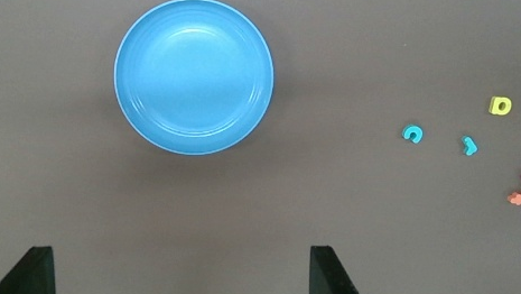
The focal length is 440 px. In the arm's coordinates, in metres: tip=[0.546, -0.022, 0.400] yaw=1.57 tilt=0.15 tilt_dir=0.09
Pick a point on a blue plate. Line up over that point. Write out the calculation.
Blue plate: pixel (193, 61)
Where the gripper would land: (198, 66)
Gap right in the picture ≈ -0.006 m
Gap up in the picture ≈ 0.007 m
Picture right, in the arm's axes = (cos(yaw), sin(yaw)) = (cos(1.57), sin(1.57)) = (0.001, 1.000)
Picture up, in the arm's axes = (-sin(yaw), cos(yaw)) = (-1.000, 0.001)
Move = gap right * picture right + gap up * picture up = -0.006 * (0.001, 1.000) + 0.007 * (-1.000, 0.001) = (-0.007, -0.006) m
Goal = tip + move = (0.546, -0.022) + (-0.007, -0.006) = (0.539, -0.028) m
Distance to move = sqrt((-0.007)^2 + (-0.006)^2) = 0.009 m
Lined up already (within 0.02 m)? 0.009 < 0.02, so yes
